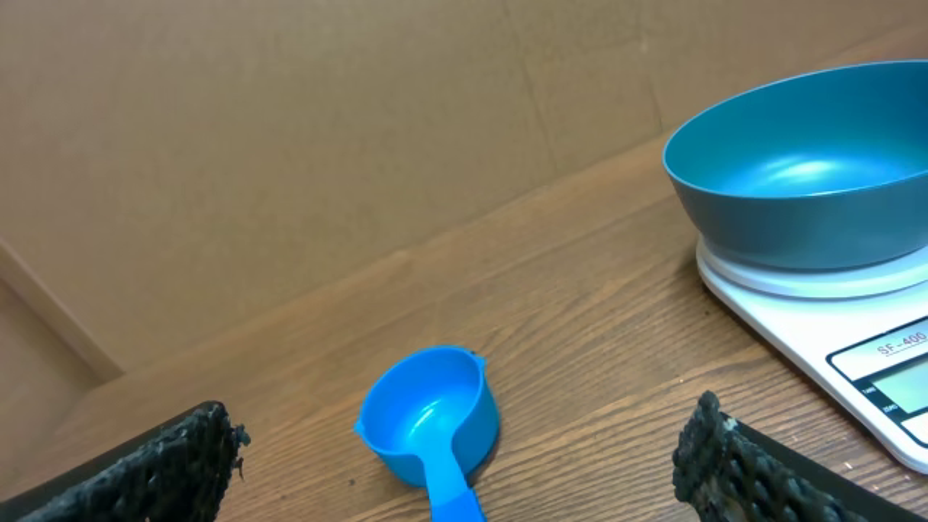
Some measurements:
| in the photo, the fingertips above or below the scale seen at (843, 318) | below |
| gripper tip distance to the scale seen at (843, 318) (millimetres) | 259 |
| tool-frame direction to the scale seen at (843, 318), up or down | down |
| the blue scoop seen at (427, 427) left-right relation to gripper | left |
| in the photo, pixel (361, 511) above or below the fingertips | below |
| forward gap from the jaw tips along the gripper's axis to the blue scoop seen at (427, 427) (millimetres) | 175 |
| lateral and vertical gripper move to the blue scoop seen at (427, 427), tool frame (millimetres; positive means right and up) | [-27, -177] |
